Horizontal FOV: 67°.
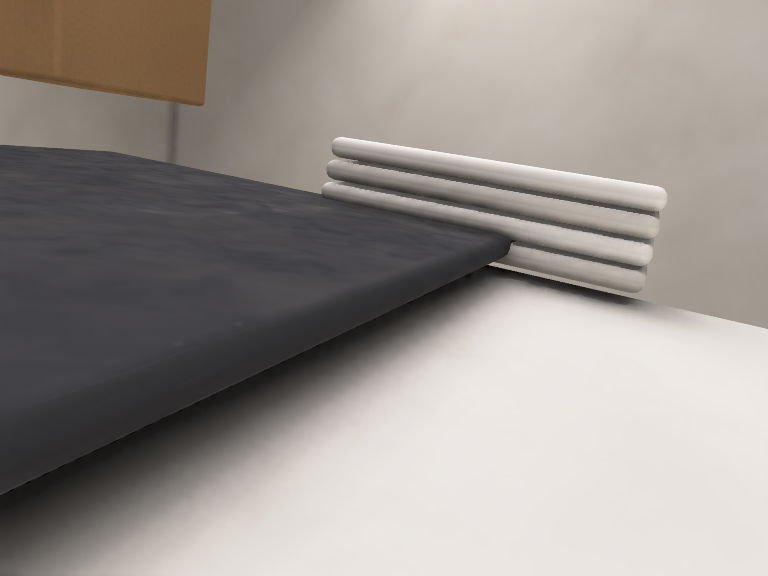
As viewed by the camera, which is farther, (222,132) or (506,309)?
(222,132)

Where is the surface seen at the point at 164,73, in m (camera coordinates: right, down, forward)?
(-0.320, -0.313, 0.840)

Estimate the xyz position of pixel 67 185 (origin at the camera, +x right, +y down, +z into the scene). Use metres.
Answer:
(-0.200, -0.065, 0.364)

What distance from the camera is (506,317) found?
34.3 centimetres

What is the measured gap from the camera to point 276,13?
7.104ft

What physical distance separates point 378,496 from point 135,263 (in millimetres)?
125

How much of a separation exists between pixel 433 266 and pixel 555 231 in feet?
0.571

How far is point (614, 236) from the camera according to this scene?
426mm

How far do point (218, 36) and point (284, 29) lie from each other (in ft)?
1.032

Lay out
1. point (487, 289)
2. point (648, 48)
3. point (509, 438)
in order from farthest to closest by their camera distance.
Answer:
1. point (648, 48)
2. point (487, 289)
3. point (509, 438)

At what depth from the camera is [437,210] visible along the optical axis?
1.551 feet

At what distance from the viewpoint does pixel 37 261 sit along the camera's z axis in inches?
7.67

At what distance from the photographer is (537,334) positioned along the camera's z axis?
1.045 ft

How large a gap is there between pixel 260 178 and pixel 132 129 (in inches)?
21.11

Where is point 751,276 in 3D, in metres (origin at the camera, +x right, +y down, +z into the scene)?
(1.055, -0.033, 1.653)

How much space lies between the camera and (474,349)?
0.911 ft

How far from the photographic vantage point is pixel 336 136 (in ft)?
7.026

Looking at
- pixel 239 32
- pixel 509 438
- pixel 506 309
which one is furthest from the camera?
pixel 239 32

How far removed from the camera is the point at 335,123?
7.004ft

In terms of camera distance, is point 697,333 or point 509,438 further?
point 697,333

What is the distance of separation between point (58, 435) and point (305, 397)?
97 millimetres

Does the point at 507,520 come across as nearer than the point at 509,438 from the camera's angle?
Yes

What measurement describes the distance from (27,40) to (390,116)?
1440 mm
